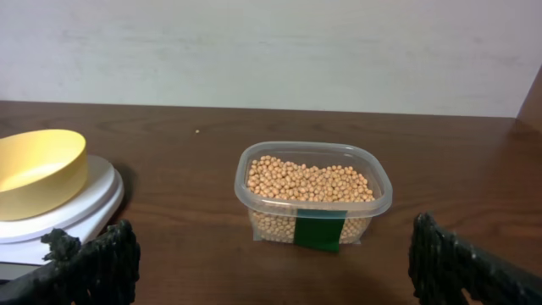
Relative to the pale yellow bowl @ [32, 153], is steering to the right a move away from or toward it?
Away from.
Gust hitting the pale yellow bowl @ [32, 153] on its centre-facing side: would it move right or left in the photo?
Left.
